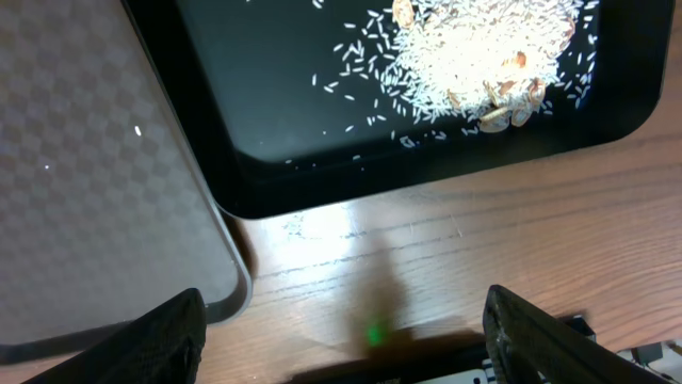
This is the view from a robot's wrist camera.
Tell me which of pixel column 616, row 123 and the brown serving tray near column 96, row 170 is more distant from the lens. the brown serving tray near column 96, row 170
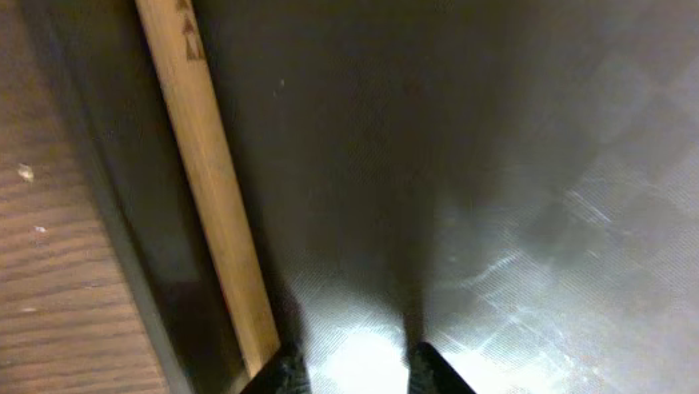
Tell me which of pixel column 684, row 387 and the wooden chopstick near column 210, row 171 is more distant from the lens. pixel column 684, row 387
